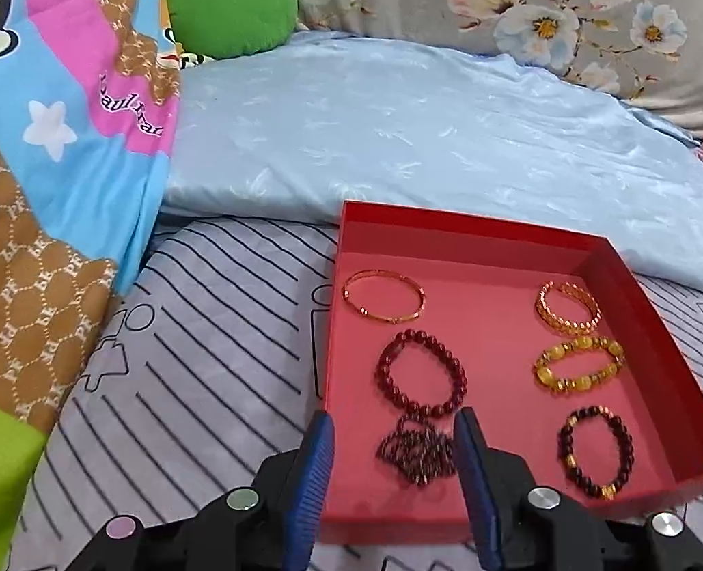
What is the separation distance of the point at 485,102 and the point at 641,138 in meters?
0.429

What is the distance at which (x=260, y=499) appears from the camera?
0.246ft

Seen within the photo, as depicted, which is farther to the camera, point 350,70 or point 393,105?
point 350,70

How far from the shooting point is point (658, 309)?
1.092 ft

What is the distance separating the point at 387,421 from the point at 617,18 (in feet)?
3.720

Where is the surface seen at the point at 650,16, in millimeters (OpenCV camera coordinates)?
(742, -720, 709)

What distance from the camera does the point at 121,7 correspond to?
0.389 m

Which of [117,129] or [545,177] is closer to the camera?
[117,129]

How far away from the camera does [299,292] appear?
31.1 centimetres

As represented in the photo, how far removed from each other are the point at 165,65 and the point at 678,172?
93.3 cm

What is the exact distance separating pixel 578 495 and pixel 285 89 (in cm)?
61.0

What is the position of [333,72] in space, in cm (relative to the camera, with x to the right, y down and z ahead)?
(-4.0, -37.9, 68.2)

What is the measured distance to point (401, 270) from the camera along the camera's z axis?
338mm

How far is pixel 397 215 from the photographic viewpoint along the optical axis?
32.7 centimetres

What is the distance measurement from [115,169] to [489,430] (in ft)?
1.261

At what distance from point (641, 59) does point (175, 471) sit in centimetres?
127.8

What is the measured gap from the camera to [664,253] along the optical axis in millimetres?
360

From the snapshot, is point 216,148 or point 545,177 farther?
point 545,177

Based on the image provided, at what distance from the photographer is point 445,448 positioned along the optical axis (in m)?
0.212

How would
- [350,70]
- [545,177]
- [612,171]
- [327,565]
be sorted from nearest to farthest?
[327,565], [545,177], [612,171], [350,70]

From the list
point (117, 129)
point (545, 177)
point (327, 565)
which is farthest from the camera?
point (545, 177)

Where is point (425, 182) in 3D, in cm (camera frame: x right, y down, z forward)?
(7.0, -9.9, 39.1)

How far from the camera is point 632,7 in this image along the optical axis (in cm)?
71.3
